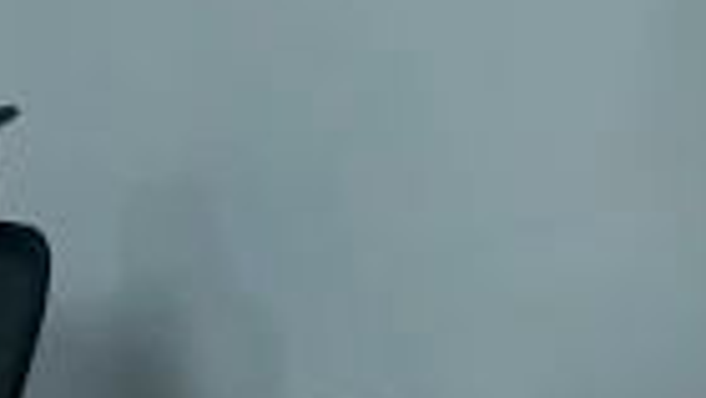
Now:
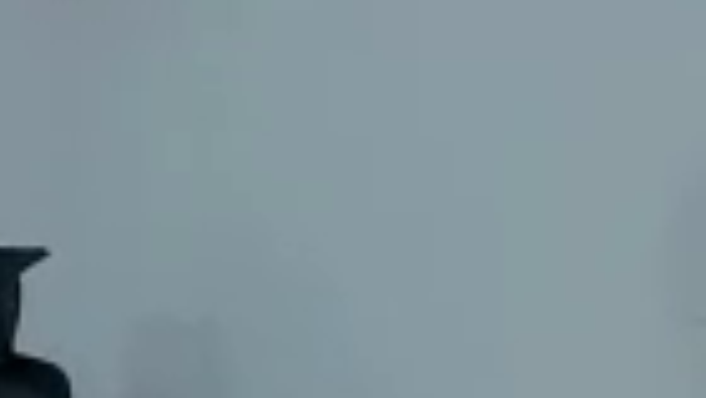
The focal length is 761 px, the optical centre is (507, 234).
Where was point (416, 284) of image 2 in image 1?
[413, 120]
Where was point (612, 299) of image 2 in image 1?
[627, 119]
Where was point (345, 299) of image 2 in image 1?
[339, 144]
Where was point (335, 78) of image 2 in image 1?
out of view
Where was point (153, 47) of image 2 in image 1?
out of view
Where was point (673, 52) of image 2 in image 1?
out of view
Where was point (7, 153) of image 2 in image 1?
out of view
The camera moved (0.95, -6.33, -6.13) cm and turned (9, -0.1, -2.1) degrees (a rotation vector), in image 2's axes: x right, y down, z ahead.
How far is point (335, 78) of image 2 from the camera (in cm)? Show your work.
Match in image 1: out of view, so can't triangulate
Depth ≈ 102.0 cm
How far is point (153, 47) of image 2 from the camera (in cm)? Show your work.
Match in image 1: out of view, so can't triangulate
Depth ≈ 126.4 cm
